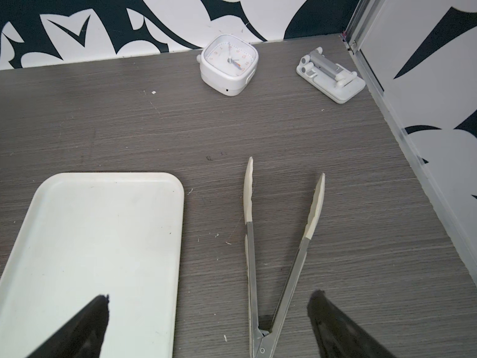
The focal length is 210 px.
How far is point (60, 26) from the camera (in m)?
0.417
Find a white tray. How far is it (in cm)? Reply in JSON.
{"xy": [94, 240], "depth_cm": 28.1}
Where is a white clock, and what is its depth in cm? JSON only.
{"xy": [228, 64], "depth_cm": 35.8}
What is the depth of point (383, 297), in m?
0.239
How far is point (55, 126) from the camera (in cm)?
37.4
